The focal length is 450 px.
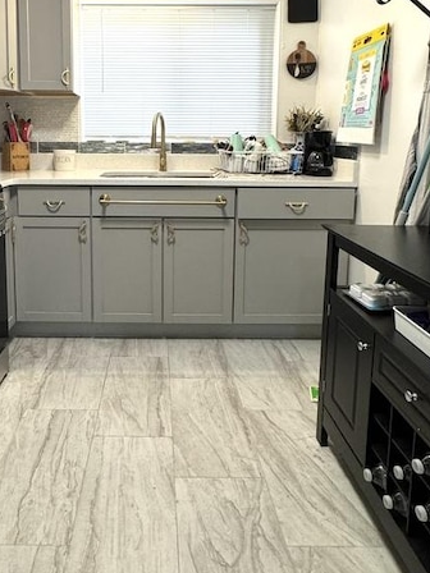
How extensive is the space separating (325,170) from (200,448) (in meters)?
1.71

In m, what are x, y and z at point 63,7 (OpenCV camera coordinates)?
(-0.91, -1.68, 2.33)

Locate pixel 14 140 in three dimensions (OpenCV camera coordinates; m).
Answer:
(-1.34, -0.98, 2.75)

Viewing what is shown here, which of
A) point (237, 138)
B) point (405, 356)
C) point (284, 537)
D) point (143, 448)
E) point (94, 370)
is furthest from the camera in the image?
point (237, 138)

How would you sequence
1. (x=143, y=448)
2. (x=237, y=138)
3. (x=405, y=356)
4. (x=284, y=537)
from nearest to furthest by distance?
(x=405, y=356)
(x=284, y=537)
(x=143, y=448)
(x=237, y=138)

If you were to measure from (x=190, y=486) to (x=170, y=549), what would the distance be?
0.82 feet

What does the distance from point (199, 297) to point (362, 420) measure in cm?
125

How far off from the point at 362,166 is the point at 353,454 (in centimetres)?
144

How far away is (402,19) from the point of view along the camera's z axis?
74.7 inches

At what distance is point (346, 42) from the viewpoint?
96.1 inches

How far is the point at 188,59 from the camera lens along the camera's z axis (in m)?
2.86

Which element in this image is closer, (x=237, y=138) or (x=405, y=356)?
(x=405, y=356)

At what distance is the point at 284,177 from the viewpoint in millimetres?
2712

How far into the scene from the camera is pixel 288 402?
2.25 m

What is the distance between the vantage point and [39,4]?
231cm

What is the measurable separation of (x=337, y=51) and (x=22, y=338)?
2542 millimetres

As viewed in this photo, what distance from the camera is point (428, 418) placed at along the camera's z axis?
1239mm

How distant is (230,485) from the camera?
175 cm

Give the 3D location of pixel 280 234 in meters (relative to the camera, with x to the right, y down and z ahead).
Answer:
(0.36, -0.32, 2.62)

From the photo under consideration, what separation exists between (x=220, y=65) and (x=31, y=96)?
133 centimetres

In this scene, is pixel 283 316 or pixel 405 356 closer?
pixel 405 356

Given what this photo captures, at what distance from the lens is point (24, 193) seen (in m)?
2.37

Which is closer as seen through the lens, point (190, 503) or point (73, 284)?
point (190, 503)
